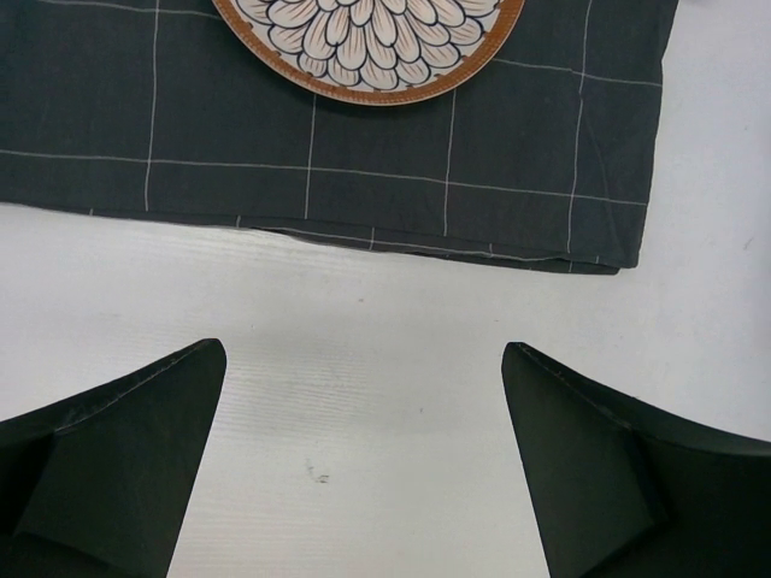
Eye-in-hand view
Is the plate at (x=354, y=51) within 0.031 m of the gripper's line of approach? yes
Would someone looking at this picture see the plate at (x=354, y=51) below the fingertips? no
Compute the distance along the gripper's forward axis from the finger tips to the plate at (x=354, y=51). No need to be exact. about 23 cm
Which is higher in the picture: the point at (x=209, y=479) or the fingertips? the fingertips
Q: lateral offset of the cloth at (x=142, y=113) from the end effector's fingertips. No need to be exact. 14 cm left
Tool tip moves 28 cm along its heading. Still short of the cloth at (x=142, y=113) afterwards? no
